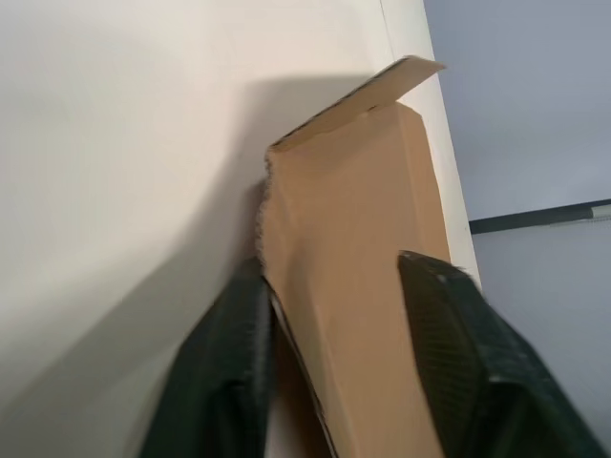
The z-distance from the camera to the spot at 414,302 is 8.5 centimeters.
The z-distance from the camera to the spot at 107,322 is 7.6 centimeters.
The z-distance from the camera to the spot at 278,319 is 8.1 centimeters.
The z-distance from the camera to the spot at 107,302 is 7.6 centimeters.
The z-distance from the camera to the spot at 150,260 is 8.4 centimeters.
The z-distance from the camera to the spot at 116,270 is 7.8 centimeters.
